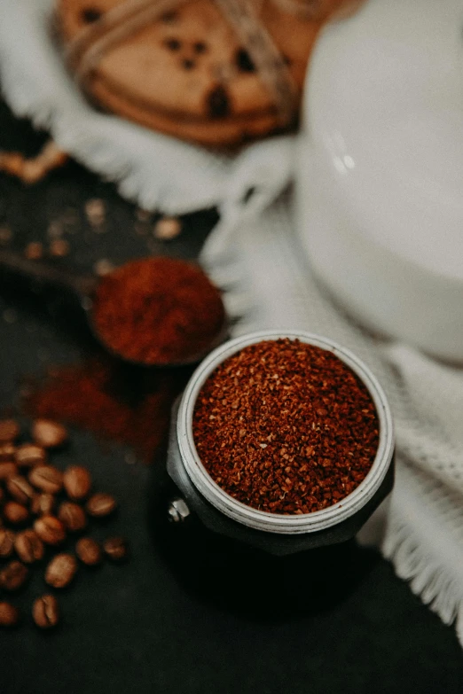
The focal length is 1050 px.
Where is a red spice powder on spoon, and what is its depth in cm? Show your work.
Pixel: (158, 311)
Opposite edges: (93, 308), (223, 314)
Apparent size = sqrt((223 - 93)**2 + (314 - 308)**2) = 130 px
Real size ~ 4.6 cm
Depth = focal length * real size / apparent size = 1050 * 4.6 / 130 = 37.2 cm
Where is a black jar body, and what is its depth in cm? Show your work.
Pixel: (260, 540)
Opposite edges: (153, 489), (372, 558)
Apparent size = sqrt((372 - 153)**2 + (558 - 489)**2) = 230 px
Real size ~ 6.7 cm
Depth = focal length * real size / apparent size = 1050 * 6.7 / 230 = 30.6 cm
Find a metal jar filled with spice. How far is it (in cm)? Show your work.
Pixel: (280, 443)
Opposite edges: (172, 487), (387, 401)
Apparent size = sqrt((387 - 172)**2 + (487 - 401)**2) = 232 px
Real size ~ 6.6 cm
Depth = focal length * real size / apparent size = 1050 * 6.6 / 232 = 29.9 cm
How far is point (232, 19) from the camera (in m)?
0.413
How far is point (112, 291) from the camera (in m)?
0.383
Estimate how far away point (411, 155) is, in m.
0.341
